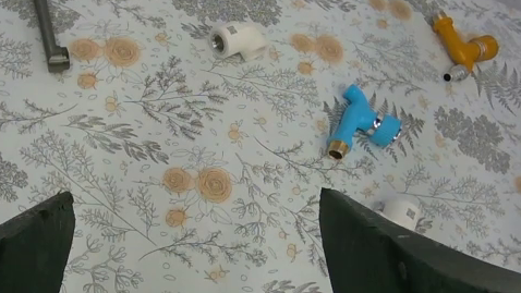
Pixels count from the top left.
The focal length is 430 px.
If the centre marker had to be moved to sit on the blue faucet, should the marker go left or right?
right
To put the blue faucet dead centre, is aiming the camera a bit more to the right the correct fix?
yes
